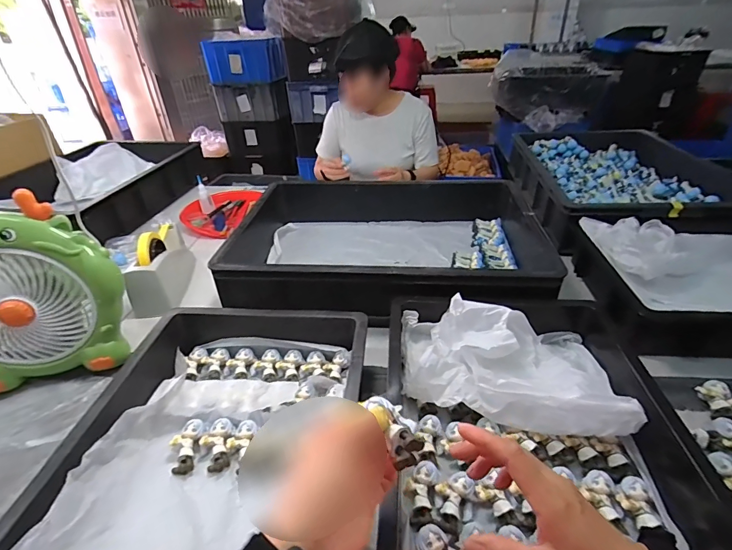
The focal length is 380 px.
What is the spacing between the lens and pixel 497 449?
0.949ft

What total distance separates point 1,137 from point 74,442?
98.8 cm

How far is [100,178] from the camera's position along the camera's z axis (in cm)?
119.2

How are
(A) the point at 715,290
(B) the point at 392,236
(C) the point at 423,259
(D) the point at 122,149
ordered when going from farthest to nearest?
(D) the point at 122,149, (B) the point at 392,236, (C) the point at 423,259, (A) the point at 715,290

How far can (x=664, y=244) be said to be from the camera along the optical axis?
62.2cm

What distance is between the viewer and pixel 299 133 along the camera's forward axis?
2.15 m

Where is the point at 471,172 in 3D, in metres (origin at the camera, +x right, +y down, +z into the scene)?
(0.510, -0.497, 1.875)

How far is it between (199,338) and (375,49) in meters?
0.85

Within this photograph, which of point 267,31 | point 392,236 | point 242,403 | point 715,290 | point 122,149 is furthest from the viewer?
point 267,31

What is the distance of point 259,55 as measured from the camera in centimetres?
200.4

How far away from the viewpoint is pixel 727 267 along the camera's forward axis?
1.920 ft

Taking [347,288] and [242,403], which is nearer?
[242,403]

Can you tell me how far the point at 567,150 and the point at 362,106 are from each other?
0.59 meters

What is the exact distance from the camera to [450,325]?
1.745 ft

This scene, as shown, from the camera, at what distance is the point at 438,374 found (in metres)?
0.50

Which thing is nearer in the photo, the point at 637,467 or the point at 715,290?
the point at 637,467

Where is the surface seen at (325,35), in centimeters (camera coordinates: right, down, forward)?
(-18.8, -111.9, 180.0)

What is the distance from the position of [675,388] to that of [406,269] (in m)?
0.39

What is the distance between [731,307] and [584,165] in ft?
1.49

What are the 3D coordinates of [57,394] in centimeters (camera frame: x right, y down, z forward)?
(-46.7, 18.1, 57.6)

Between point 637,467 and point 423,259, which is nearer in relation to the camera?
point 637,467

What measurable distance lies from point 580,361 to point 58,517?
2.020 ft

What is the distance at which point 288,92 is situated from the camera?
205.8 centimetres
